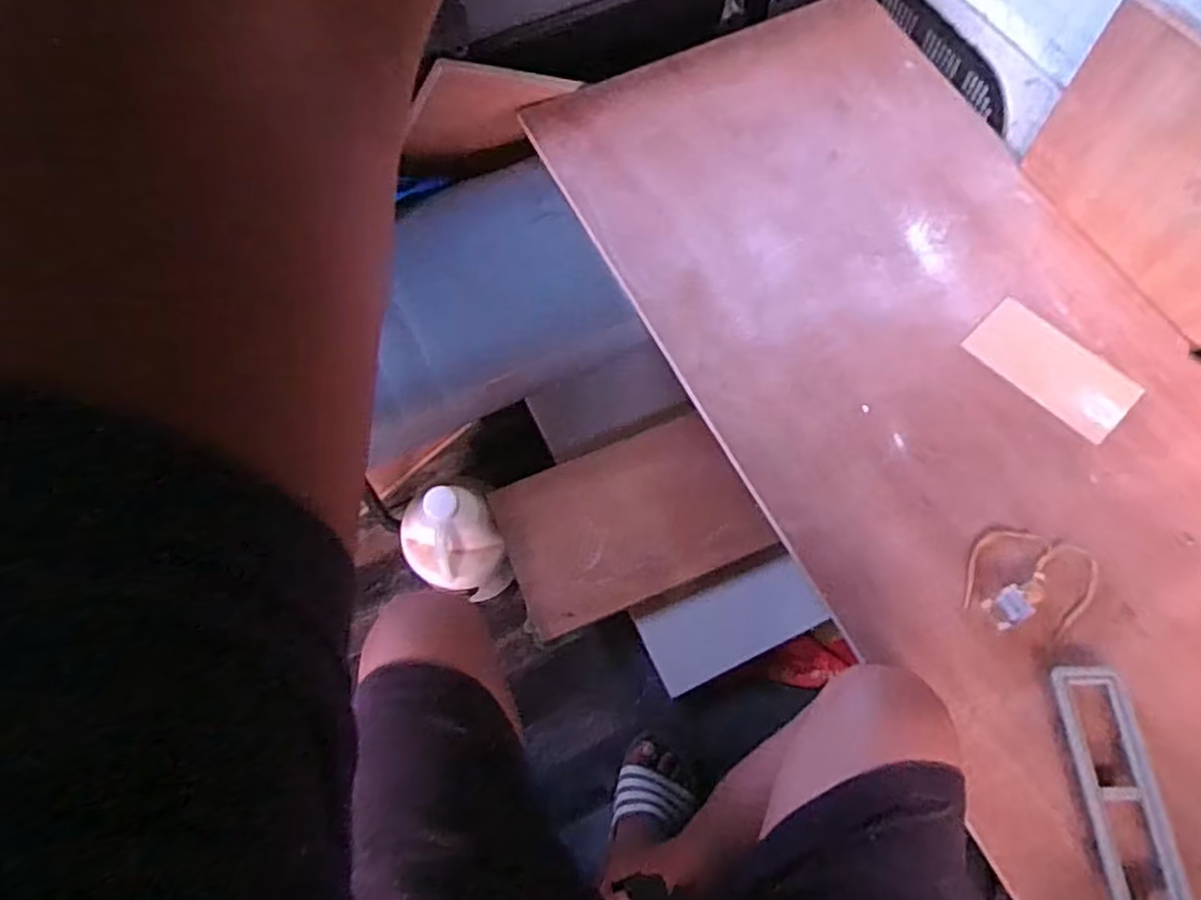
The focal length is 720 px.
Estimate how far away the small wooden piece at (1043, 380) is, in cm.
82.8
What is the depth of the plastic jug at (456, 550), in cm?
92.4
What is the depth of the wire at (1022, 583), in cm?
73.0
